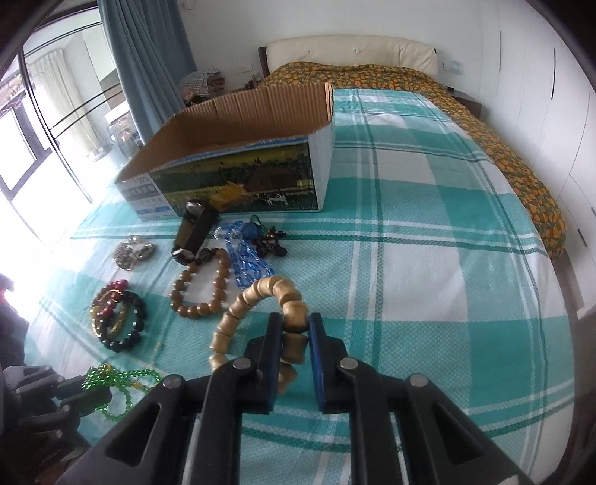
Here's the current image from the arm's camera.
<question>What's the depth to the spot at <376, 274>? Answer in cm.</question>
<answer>approx. 18.0 cm</answer>
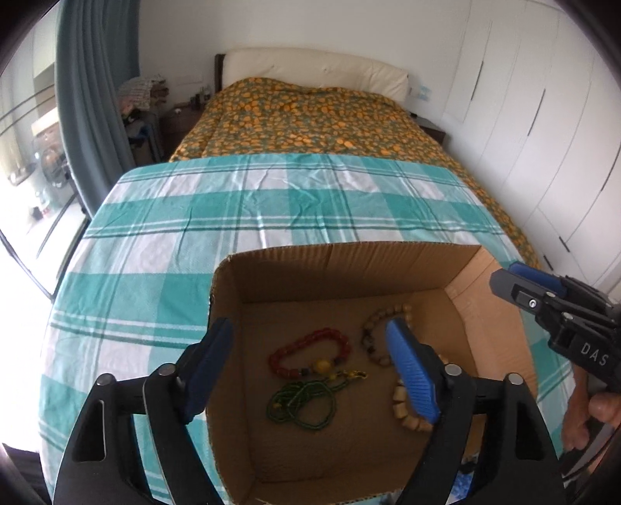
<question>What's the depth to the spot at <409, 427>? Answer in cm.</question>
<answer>approx. 17.5 cm</answer>
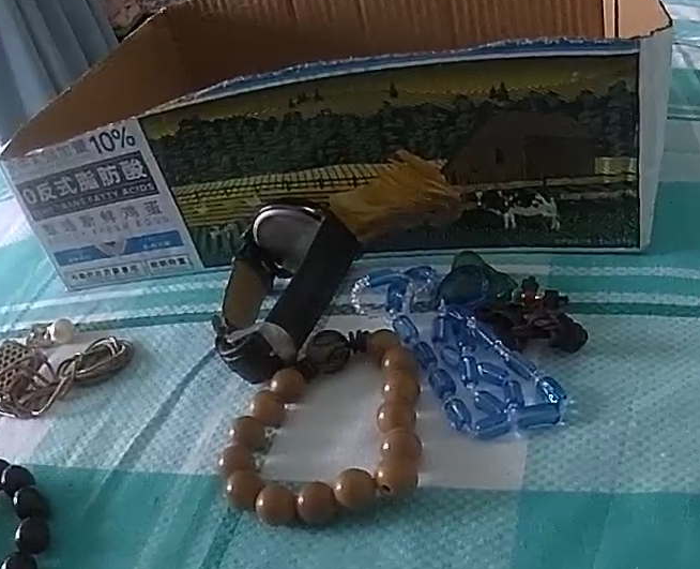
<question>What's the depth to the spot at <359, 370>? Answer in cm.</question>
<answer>approx. 21.6 cm</answer>
